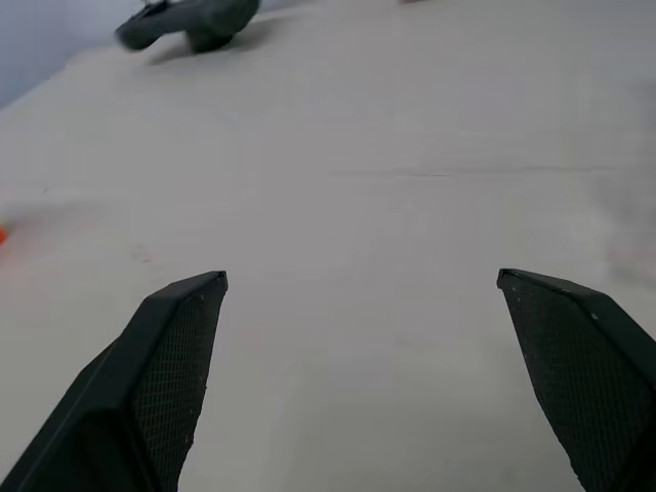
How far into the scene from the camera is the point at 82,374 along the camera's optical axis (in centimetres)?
6.1

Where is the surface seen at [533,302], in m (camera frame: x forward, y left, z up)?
(0.086, -0.045, -0.012)

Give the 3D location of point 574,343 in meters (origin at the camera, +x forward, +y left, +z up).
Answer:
(0.072, -0.045, -0.018)

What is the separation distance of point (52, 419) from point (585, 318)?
3.37 inches

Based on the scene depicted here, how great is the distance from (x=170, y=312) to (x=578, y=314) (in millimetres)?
72

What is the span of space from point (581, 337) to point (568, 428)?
0.018 meters

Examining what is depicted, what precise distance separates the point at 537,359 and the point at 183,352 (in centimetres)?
7.2

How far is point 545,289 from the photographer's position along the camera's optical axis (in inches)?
3.21

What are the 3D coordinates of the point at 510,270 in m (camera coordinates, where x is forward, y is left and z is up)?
(0.099, -0.046, -0.006)

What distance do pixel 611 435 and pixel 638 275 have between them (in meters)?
0.118

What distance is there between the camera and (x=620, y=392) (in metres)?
0.061

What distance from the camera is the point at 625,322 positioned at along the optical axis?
0.223ft

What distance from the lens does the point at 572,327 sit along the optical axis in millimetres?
72

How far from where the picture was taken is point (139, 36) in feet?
1.689

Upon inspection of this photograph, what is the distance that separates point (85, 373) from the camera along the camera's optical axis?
0.199ft

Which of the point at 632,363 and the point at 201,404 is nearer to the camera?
the point at 632,363

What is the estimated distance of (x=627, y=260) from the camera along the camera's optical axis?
0.518ft

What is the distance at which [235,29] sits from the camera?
0.469 meters

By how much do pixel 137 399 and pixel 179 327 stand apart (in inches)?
0.63
